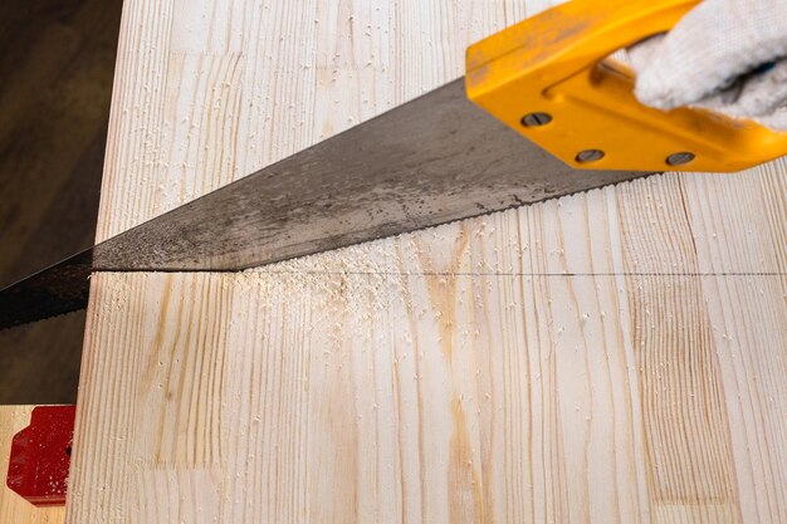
Find the distance between the spot at x=517, y=6 and the camera.
Answer: ~86.3 centimeters
Find the distance between the spot at x=736, y=145 and the camera.
Answer: ~70.5 centimeters
Find the distance between the red plastic clamp and the camera.
Answer: ~85.8 centimeters
Find the distance between the spot at x=763, y=38 and the camera.
Answer: ~60.2 centimeters
Find the distance between the spot at x=689, y=11 and the camera.
Answer: ~60.9 centimeters
How far from the spot at x=736, y=145 is the spot at x=517, y=6?
Answer: ~22.4 centimeters
